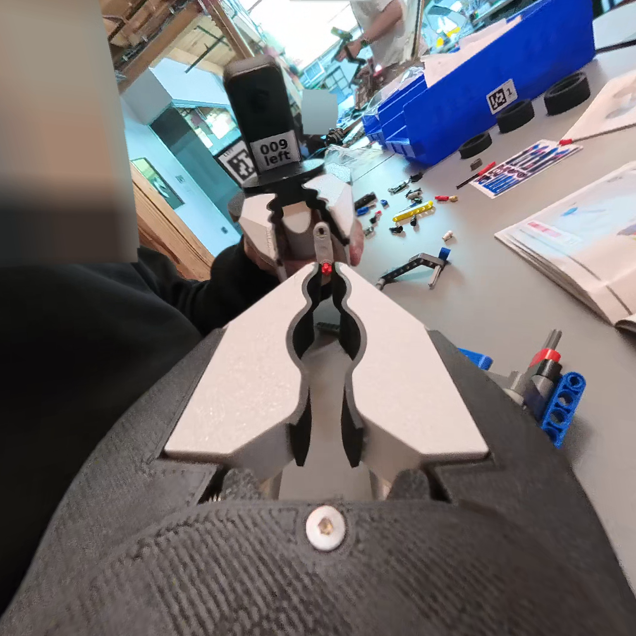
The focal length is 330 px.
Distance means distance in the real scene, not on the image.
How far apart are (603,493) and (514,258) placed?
163mm

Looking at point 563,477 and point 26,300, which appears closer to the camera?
point 563,477

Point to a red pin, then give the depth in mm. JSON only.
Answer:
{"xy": [326, 267], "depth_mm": 135}

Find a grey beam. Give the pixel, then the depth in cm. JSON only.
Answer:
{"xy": [321, 240], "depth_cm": 14.3}

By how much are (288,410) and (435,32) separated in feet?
17.650

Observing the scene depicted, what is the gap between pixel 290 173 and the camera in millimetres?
265

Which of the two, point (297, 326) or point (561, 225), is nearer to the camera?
point (297, 326)

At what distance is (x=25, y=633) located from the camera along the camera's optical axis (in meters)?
0.047

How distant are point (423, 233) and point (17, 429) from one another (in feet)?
1.196

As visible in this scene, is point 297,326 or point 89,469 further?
point 297,326

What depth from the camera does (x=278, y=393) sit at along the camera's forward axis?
0.077 m

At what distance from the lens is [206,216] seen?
4941 millimetres

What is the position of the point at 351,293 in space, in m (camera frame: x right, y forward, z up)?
(0.011, 0.110, 0.009)

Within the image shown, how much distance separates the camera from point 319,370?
0.922 feet

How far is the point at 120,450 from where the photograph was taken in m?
0.067

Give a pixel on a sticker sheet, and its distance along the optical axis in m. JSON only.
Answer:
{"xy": [526, 167], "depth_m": 0.326}

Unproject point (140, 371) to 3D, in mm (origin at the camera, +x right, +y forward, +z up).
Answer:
(-139, 270, -40)

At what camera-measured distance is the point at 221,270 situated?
13.71 inches

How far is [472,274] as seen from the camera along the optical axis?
25.2 centimetres

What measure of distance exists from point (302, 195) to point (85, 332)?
0.195 meters
